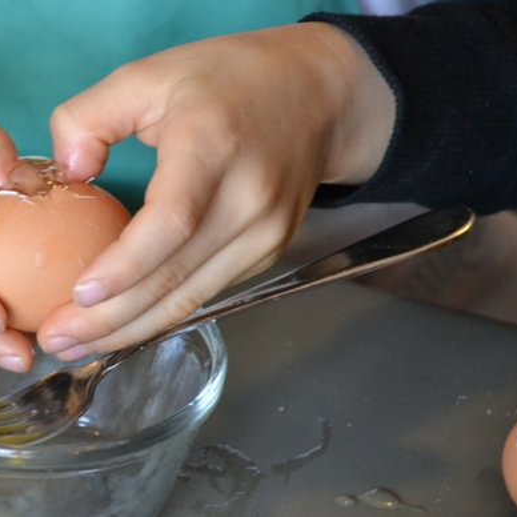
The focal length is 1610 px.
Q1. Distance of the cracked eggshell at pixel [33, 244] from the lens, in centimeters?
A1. Its depth is about 37.7 centimeters.

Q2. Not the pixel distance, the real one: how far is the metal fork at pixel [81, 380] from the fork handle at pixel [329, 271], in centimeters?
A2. About 7.1 centimeters apart.

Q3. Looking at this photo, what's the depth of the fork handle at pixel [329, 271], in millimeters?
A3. Looks like 412 millimeters.

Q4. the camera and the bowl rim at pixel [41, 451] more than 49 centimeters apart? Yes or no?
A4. No.

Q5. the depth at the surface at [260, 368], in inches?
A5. Roughly 18.1 inches from the viewpoint.

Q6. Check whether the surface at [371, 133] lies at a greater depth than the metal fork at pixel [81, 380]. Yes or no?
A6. Yes.

